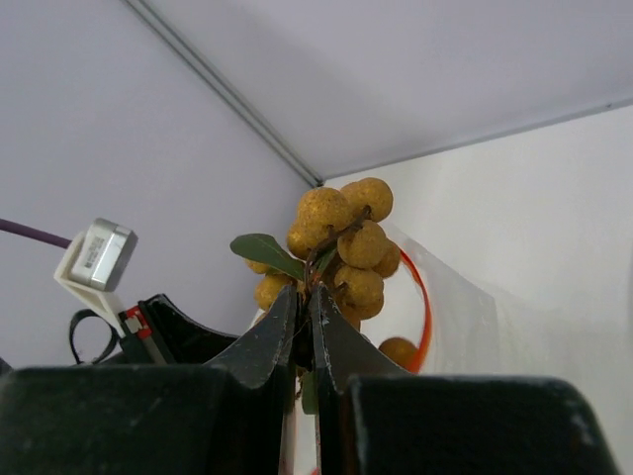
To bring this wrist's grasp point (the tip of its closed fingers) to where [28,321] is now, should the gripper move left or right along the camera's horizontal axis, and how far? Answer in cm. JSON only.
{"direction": "left", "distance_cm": 45.9}

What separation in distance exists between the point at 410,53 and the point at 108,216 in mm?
590

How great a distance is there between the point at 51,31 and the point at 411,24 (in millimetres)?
599

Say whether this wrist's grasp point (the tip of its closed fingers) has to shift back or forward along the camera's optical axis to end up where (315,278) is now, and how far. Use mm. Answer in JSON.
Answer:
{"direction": "forward", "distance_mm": 20}

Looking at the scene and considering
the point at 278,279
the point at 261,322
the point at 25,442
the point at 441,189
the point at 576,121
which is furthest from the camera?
the point at 441,189

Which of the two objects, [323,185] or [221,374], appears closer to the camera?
[221,374]

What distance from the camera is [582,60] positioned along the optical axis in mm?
509

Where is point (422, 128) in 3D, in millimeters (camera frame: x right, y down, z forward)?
(198, -210, 720)

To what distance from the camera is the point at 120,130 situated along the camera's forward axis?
71.6 cm

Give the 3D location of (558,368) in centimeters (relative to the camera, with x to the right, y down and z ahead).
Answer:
(23.5, 12.4, 37.2)

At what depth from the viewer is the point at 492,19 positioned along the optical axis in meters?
0.512

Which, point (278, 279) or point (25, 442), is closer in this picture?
point (25, 442)

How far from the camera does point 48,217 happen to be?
2.096 feet

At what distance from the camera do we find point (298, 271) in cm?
16.9

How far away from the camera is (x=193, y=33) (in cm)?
75.7

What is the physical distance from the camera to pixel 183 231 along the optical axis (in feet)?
2.580

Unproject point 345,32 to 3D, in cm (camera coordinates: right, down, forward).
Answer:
(4.7, -33.6, 62.0)

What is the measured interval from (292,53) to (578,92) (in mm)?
463

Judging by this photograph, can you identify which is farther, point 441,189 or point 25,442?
point 441,189

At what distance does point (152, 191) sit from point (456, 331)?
1.969 feet

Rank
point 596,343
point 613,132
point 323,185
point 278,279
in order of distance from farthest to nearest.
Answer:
1. point 323,185
2. point 613,132
3. point 596,343
4. point 278,279

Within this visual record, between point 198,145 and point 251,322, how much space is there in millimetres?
397

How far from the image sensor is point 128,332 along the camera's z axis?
23.4 cm

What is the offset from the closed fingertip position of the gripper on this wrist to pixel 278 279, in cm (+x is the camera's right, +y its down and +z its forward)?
(-1.4, -0.2, 3.4)

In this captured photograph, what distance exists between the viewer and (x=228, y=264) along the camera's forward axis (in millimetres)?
848

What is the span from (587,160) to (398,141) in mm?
350

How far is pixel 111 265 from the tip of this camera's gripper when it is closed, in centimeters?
15.6
